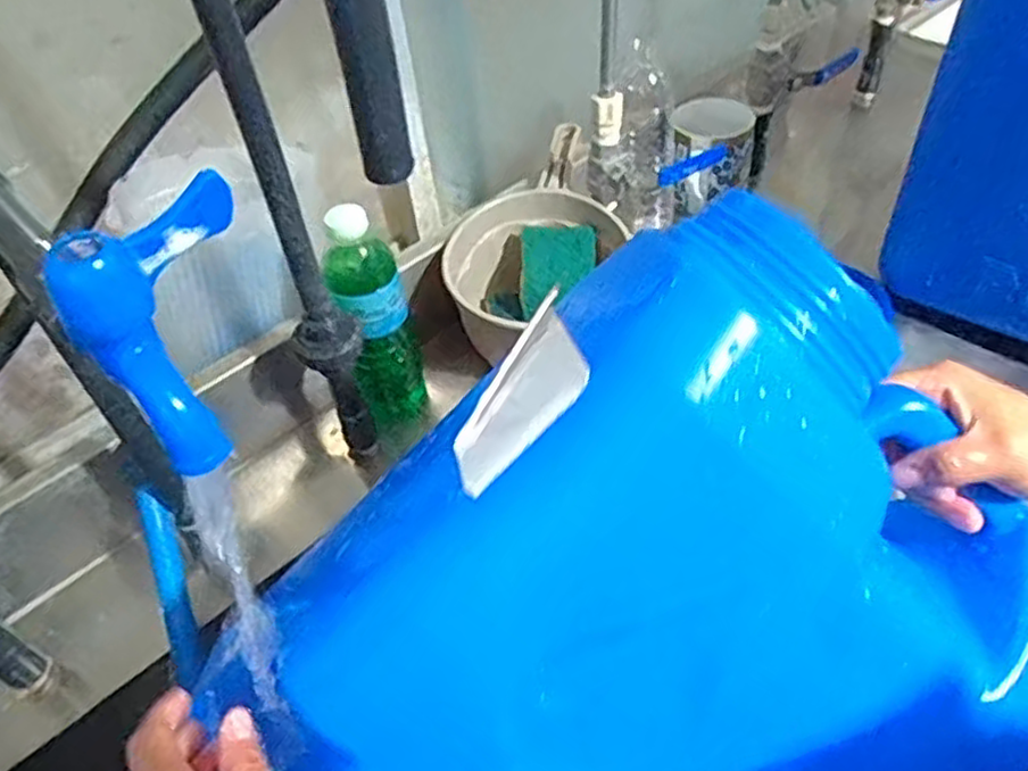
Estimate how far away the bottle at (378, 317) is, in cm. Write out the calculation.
Edges: (337, 205), (407, 425)
True span ≈ 19.1 cm
Span in the image = √((407 − 337)² + (425 − 205)²) = 231 px
Focal length ≈ 780 px
Depth = focal length × true span / span in the image = 780 × 19.1 / 231 = 64.5 cm
